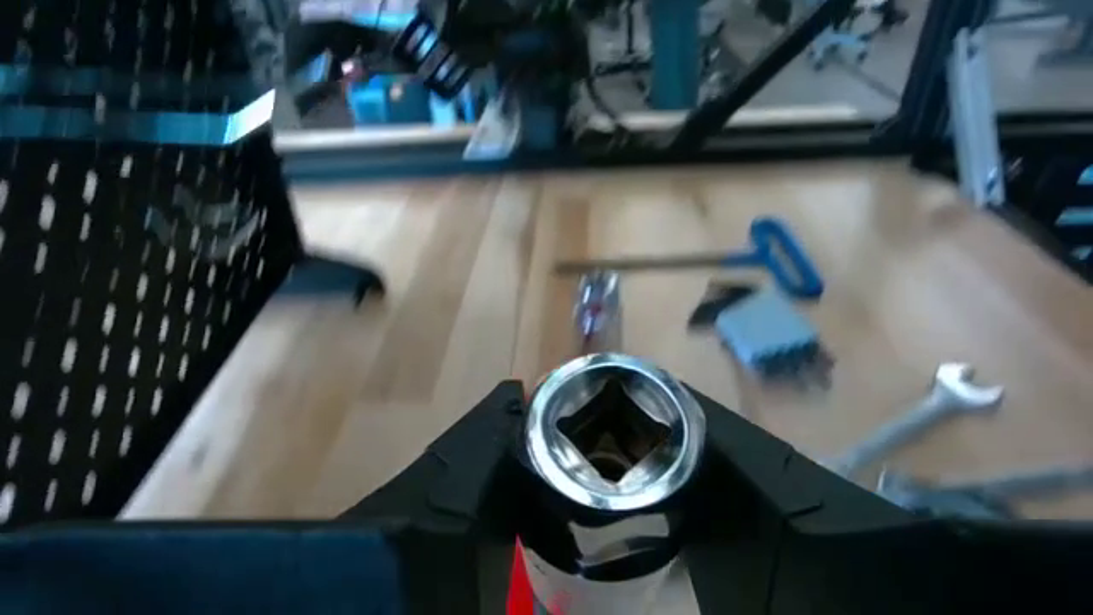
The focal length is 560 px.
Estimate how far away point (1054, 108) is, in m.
0.564
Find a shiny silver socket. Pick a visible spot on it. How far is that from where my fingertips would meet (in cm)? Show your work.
Where the fingertips would meet: pixel (601, 409), depth ≈ 11.0 cm
Shiny silver socket: pixel (617, 419), depth ≈ 9.2 cm
Ahead = object depth - fingertip depth = 9.2 - 11.0 = -1.8 cm
Right of the fingertips ≈ 0.1 cm
Down from the fingertips ≈ -0.1 cm
Total distance = sqrt(ahead^2 + right^2 + down^2) = sqrt((-1.8)^2 + 0.1^2 + (-0.1)^2) = 1.8 cm
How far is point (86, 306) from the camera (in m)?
0.231
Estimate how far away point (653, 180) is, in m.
0.538
